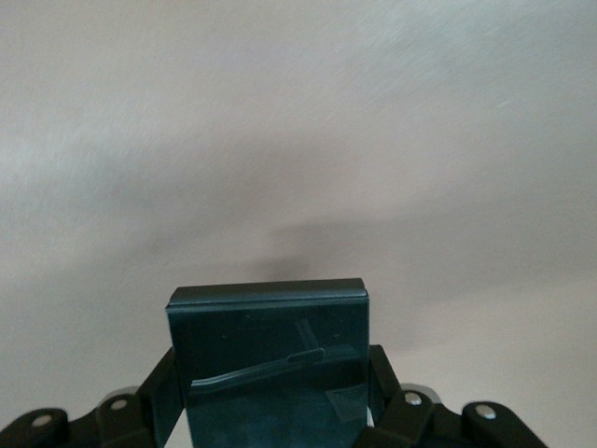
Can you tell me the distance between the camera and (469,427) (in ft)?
0.32

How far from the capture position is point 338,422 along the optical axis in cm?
13.8

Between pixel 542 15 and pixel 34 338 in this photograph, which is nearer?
pixel 542 15

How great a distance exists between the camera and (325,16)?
6.29 inches

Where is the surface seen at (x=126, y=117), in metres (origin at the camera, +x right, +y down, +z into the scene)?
(-0.084, -0.052, 0.172)

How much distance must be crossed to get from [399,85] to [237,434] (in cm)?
16.6

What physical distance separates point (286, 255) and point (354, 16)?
0.12m

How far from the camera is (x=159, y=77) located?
0.17 metres

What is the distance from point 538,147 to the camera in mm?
178

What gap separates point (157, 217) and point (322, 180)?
0.09 metres

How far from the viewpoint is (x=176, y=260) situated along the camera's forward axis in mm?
195

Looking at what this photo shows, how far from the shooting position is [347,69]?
16.6 centimetres

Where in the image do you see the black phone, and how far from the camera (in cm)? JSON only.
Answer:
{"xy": [270, 350], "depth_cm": 12.9}

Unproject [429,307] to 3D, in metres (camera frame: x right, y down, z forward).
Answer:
(0.073, 0.047, 0.205)

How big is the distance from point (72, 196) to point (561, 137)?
0.25 meters

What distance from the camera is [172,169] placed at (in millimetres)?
180

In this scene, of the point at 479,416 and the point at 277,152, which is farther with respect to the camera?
the point at 277,152

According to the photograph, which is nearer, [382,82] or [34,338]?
[382,82]
